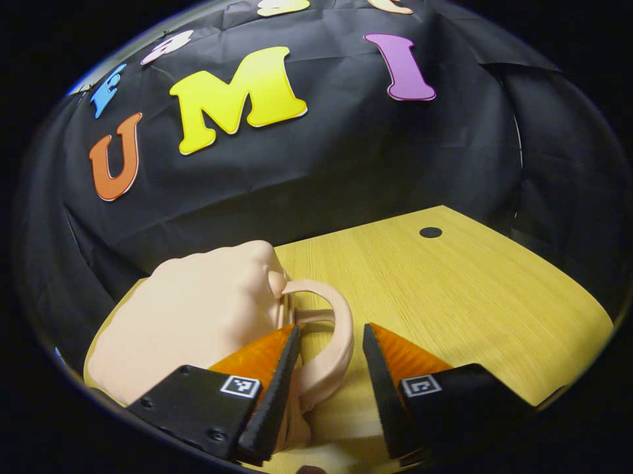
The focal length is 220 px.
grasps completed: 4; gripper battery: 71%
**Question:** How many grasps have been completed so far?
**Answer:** So far, 4 grasps have been completed.

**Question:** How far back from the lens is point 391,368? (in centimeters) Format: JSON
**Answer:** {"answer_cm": 7.9}

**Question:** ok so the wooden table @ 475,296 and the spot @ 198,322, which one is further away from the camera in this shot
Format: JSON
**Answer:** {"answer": "wooden table"}

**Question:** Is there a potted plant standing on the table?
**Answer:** No, there isn't one.

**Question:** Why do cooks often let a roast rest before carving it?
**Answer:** Resting helps the meat hold on to its juices, so less runs out when it is carved.

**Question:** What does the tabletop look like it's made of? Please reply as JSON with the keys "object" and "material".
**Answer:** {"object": "tabletop", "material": "wood or wood-look laminate"}

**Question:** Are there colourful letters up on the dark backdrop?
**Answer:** Yes, several brightly coloured letters are attached to the dark backdrop.

